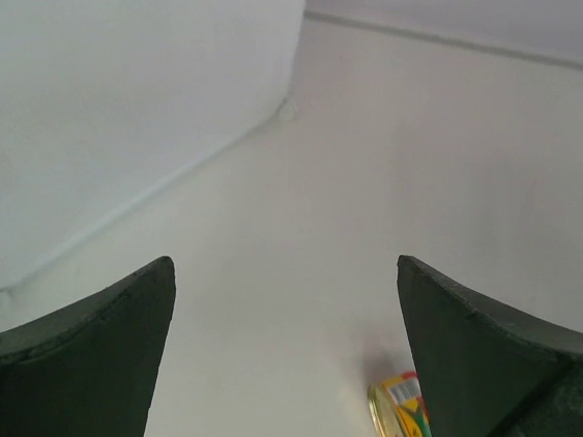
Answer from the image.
Estimate the camera's range to the spot at pixel <94, 326>. Round it. Reply in plain English.
Answer:
The range from the camera to the spot at pixel <94, 326> is 9 centimetres.
Estimate the camera's range to the spot at pixel <81, 342>. Round it. Reply in plain English.
Answer:
The range from the camera to the spot at pixel <81, 342> is 8 centimetres.
Estimate the camera's range to the spot at pixel <261, 54>. Round it. Reply in plain English.
Answer:
The range from the camera to the spot at pixel <261, 54> is 41 centimetres.
